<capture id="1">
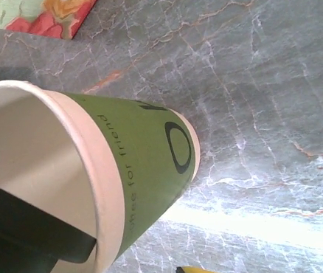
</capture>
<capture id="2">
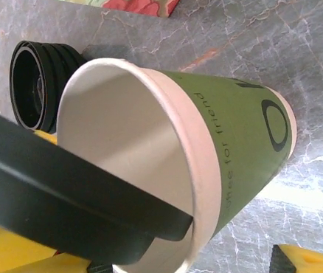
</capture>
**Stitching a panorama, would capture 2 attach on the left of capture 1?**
Yes

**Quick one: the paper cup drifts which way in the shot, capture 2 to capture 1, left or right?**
Left

